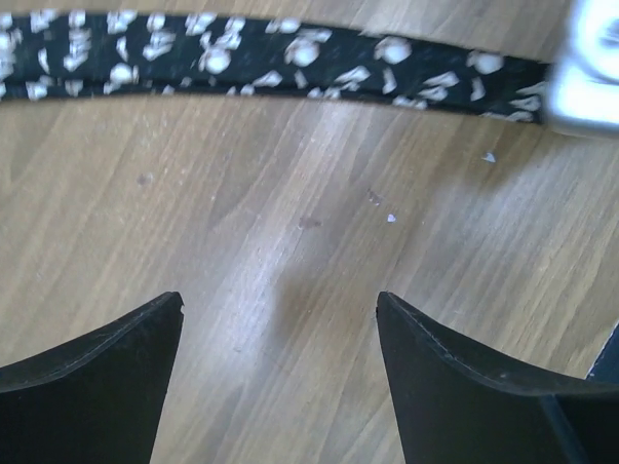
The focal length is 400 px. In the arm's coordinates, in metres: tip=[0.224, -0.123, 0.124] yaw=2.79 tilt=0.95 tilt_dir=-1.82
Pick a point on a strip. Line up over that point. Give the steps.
Strip: pixel (36, 55)
Spot straight below the gripper: (307, 292)
Error right in the image ≈ -0.185 m
Error up in the image ≈ 0.163 m
Image right, in the arm's axes = (cos(yaw), sin(yaw)) = (cos(2.79), sin(2.79)) = (-0.939, 0.344)
Image up, in the arm's axes = (-sin(yaw), cos(yaw)) = (-0.344, -0.939)
Move = error right * image right + error up * image up = -0.185 * (-0.939, 0.344) + 0.163 * (-0.344, -0.939) = (0.118, -0.217) m
Target = tip + move = (0.224, -0.123) + (0.118, -0.217) = (0.342, -0.340) m
Distance to move = sqrt(0.118^2 + (-0.217)^2) = 0.247 m
Lined up before moving (within 0.02 m)? 0.247 >= 0.02, so no
